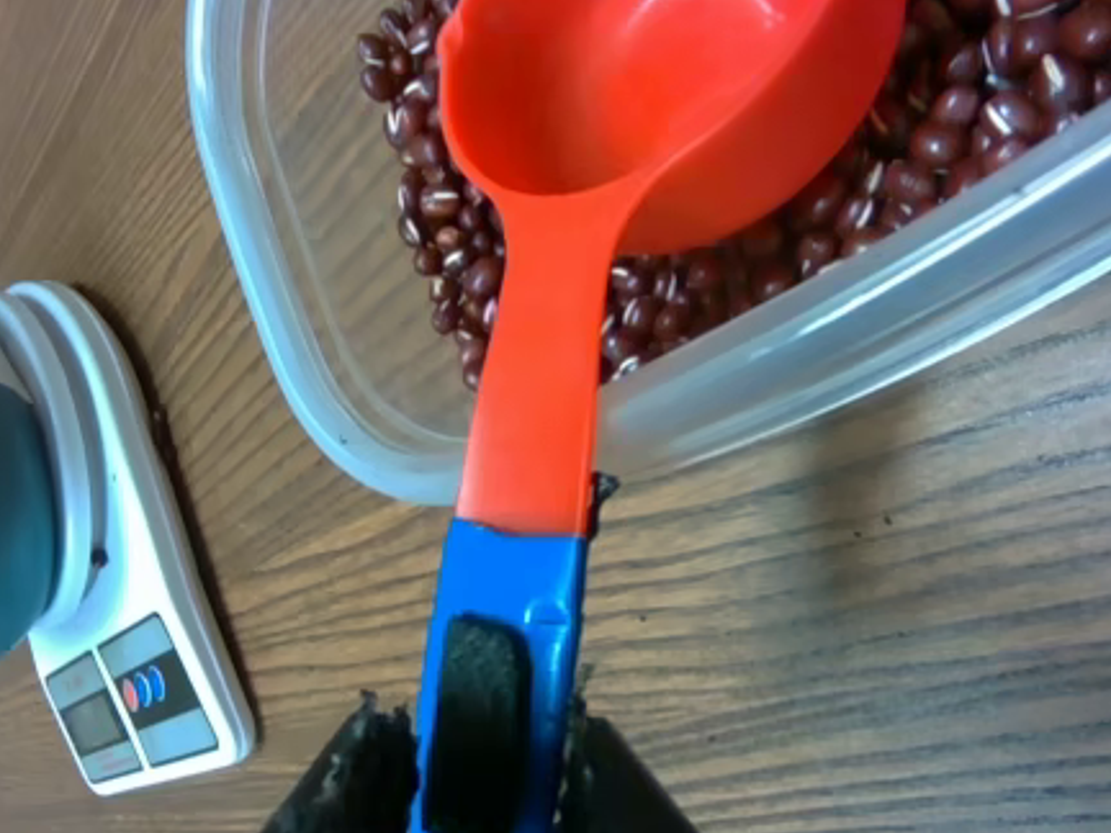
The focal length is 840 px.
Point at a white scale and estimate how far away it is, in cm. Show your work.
Position in the image: (140, 682)
Endpoints: (7, 290), (173, 777)
Apparent size = sqrt((173 - 7)^2 + (777 - 290)^2) = 515 px
Physical size: about 20.5 cm
Depth = focal length * physical size / apparent size = 840 * 20.5 / 515 = 33.4 cm
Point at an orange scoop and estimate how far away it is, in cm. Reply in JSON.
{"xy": [569, 129], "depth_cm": 12.8}
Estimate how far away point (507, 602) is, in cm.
8.5
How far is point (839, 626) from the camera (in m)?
0.161
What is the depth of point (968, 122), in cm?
11.2
